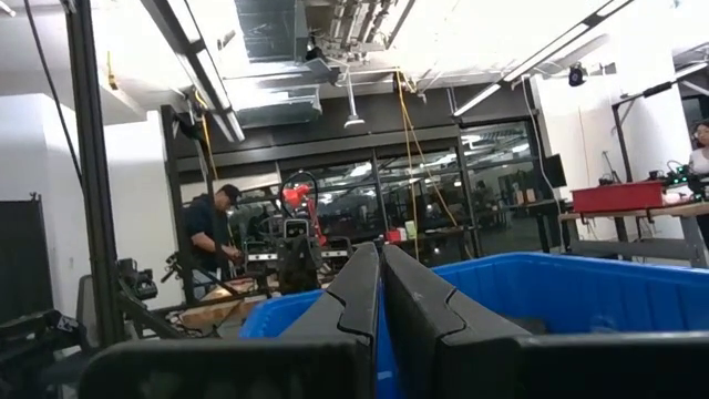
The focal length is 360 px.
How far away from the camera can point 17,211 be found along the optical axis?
10.061 ft

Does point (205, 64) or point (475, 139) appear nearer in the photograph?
point (205, 64)

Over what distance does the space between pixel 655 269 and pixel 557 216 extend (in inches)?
165.97

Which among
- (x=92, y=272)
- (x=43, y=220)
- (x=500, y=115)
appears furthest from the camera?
(x=500, y=115)

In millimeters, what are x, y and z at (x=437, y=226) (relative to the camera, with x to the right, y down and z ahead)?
(1257, 455, 5381)

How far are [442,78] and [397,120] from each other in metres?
0.926

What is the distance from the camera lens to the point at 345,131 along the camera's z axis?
561.7cm

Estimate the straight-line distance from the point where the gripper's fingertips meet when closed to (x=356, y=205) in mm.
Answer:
5300

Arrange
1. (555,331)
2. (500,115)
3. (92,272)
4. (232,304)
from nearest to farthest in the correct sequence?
(555,331) → (92,272) → (232,304) → (500,115)

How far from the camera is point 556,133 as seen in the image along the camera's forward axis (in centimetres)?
513.4

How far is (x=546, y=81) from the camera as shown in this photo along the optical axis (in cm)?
531.5

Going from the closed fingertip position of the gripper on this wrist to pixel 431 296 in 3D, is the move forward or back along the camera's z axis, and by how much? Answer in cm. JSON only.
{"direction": "back", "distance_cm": 3.7}

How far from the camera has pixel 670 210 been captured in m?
2.689

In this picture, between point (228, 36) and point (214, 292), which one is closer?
point (214, 292)

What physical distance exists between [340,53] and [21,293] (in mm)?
3619

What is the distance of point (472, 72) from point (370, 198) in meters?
2.335

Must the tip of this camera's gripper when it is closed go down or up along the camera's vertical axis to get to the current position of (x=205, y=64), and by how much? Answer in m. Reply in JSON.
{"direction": "up", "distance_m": 0.980}

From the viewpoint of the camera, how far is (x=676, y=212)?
2.647 m

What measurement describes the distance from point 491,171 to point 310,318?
601.5cm

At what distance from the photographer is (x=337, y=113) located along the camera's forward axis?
221.96 inches

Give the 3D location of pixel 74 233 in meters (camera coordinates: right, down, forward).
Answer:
(-2.681, 0.360, 3.441)

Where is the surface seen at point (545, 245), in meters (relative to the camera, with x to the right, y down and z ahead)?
(2.482, 0.636, 4.612)

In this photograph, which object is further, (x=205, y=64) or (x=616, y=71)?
(x=616, y=71)

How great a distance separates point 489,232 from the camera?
5504 millimetres

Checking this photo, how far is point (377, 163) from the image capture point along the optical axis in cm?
553.7

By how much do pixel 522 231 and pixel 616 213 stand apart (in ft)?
8.184

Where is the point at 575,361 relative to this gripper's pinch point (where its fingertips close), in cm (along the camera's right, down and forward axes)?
(1.2, -0.2, -7.4)
